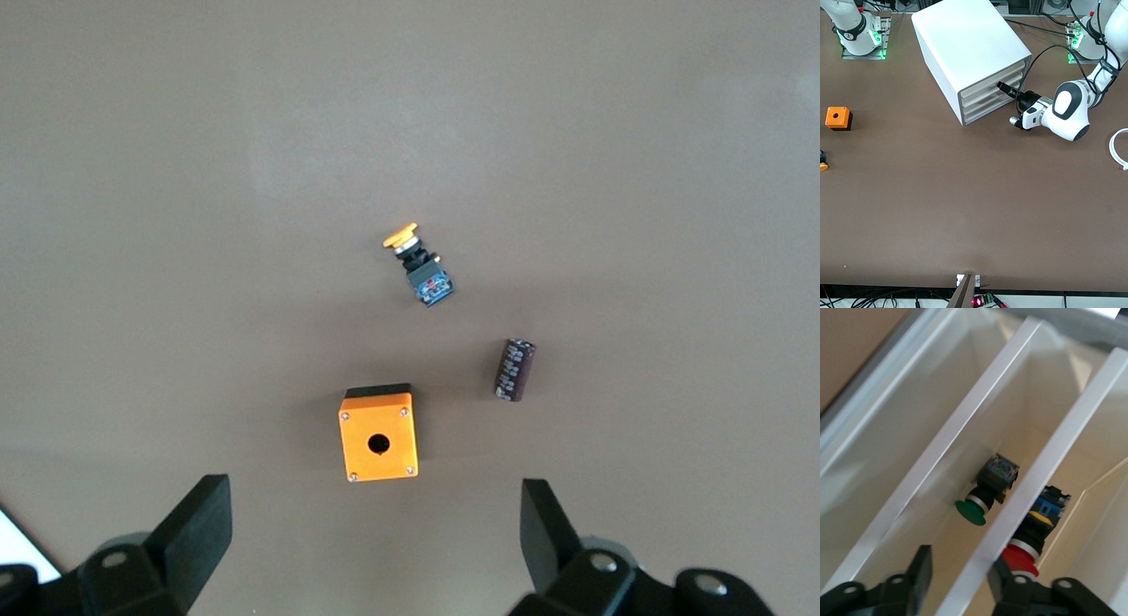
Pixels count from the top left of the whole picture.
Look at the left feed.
Before the grasp: does the dark cylinder at column 517, row 370 fit within a 3 in grip aperture? (Y/N)
Y
How far away does the dark cylinder at column 517, row 370 sit from the point where this was shot, in inches? Round it. Reply in plain English.
Roughly 20 in from the viewpoint.
I'd like the distance from the camera to the orange box at column 380, row 432. Report lengths in inches. Round it. Reply in plain English.
It's about 19 in away.
What's the z-distance of the orange button at column 418, row 262 from the camera, in inches? Round it. Reply in plain English.
It's about 19 in away.
